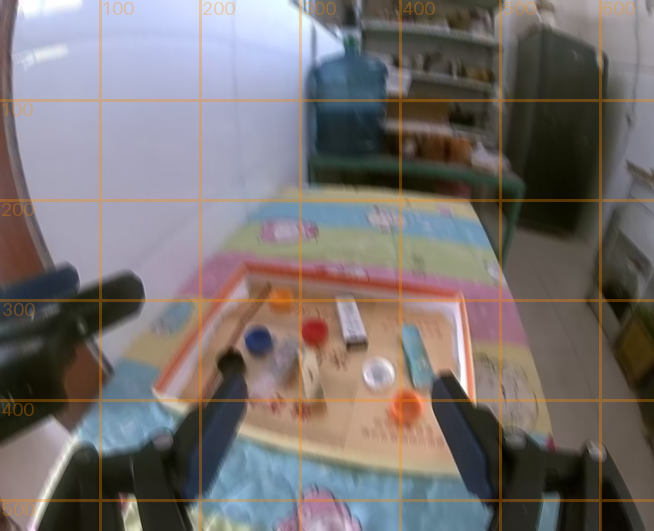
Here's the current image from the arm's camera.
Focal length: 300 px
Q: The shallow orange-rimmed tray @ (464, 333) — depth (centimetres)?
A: roughly 30.8 cm
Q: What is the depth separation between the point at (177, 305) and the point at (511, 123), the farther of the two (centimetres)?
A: roughly 130.1 cm
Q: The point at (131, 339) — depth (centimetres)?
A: roughly 33.1 cm
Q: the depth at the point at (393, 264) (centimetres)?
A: roughly 47.3 cm
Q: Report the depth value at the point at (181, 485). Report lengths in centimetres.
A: roughly 5.4 cm
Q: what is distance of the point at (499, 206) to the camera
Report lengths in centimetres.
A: roughly 203.6 cm
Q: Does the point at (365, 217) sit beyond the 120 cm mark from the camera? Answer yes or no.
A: no
